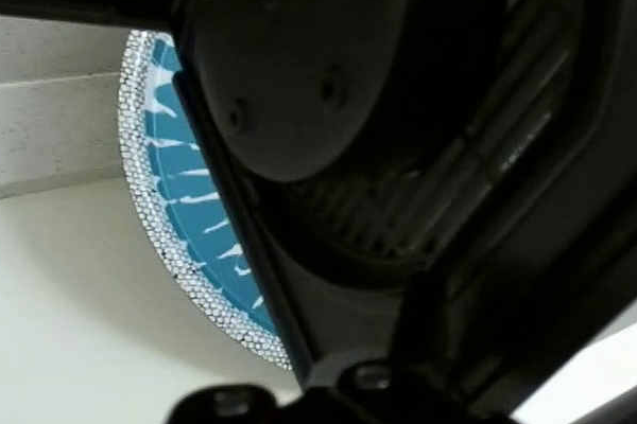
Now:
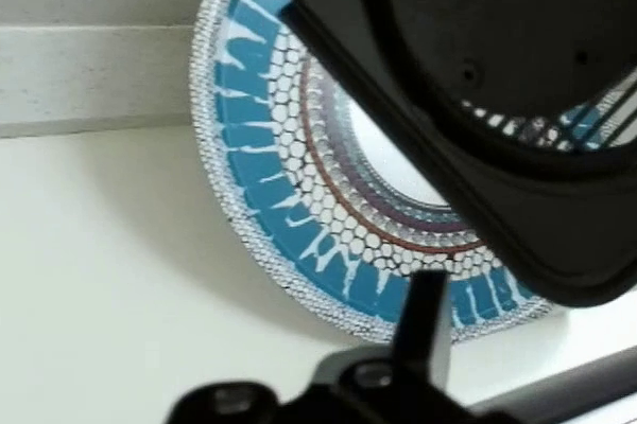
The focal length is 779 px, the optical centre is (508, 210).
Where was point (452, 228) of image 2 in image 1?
hidden
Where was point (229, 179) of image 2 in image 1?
[170, 234]
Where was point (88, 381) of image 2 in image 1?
out of view
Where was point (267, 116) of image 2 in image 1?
hidden
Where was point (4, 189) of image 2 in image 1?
out of view
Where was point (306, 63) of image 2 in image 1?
hidden
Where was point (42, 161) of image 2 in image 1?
out of view
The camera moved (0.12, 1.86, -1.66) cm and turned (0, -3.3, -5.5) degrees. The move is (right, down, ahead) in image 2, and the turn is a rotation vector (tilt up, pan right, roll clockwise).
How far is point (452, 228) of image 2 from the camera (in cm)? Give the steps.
Match in image 1: hidden, so can't triangulate
Depth ≈ 69.8 cm
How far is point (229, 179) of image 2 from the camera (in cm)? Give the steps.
Match in image 1: (170, 234)
Lens distortion: small
With the camera's turn undone = (170, 234) rotated by (0, 3.3, 5.5) degrees = (221, 204)
Shift in y = 204 − 179 = 25 px
Pixels from centre = 204 − 210 = -6 px
Depth = (focal length × move down − pixels from centre × move ahead) / shift = (779 × 1.86 − (-6) × (-1.66)) / 25 = (1448.94 − 9.96) / 25 = 1438.98 / 25 = 57.6 cm
